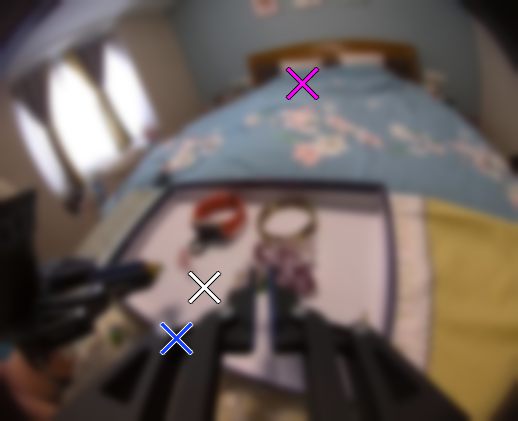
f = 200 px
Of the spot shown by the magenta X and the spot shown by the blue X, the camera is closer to the spot shown by the blue X.
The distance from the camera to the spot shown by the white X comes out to 178 mm.
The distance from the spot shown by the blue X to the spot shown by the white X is 115 mm.
